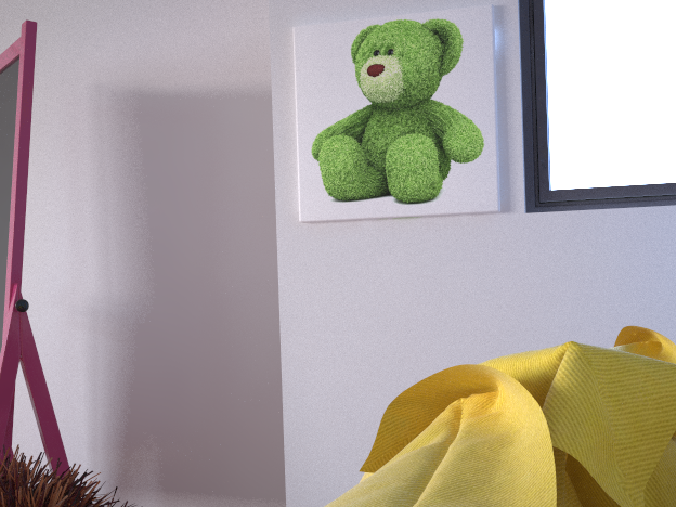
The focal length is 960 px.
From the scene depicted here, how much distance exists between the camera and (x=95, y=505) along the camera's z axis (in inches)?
18.7

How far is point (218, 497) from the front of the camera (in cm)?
262

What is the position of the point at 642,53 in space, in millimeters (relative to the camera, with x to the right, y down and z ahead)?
(647, -423, 2054)

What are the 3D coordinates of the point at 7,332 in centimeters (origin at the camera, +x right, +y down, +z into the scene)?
(-73, 17, 211)

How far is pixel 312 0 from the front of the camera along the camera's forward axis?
2.19 m

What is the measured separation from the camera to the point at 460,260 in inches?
82.2

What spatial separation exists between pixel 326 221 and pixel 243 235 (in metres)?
0.51

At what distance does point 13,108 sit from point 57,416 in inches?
37.2

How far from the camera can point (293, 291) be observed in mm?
2189

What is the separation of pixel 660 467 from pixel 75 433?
2493 millimetres

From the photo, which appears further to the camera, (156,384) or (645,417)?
(156,384)

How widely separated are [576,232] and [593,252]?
0.18 ft

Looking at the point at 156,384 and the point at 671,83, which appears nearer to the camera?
the point at 671,83

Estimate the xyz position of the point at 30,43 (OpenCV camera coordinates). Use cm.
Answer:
(-69, -47, 220)

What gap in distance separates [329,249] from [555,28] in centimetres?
69

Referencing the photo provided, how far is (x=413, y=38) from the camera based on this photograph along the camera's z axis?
6.93 ft

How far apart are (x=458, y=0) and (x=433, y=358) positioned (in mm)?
778

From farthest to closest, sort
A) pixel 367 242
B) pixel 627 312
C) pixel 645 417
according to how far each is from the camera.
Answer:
pixel 367 242 > pixel 627 312 > pixel 645 417

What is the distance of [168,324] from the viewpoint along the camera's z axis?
267 cm

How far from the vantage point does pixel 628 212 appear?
1.99 m

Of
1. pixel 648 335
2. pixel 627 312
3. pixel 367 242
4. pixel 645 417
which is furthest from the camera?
pixel 367 242

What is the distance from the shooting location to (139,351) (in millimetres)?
2695

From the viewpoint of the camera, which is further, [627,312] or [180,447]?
[180,447]
